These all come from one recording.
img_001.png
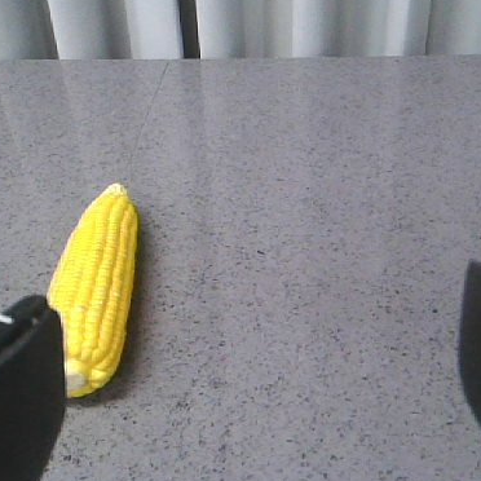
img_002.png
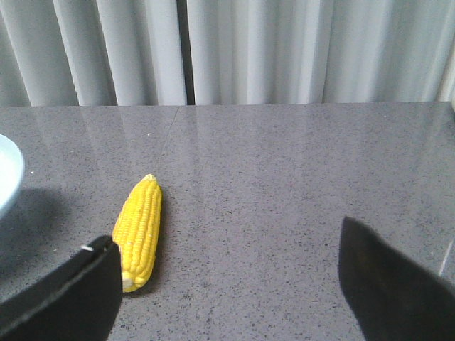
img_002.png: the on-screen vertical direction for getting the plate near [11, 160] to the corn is down
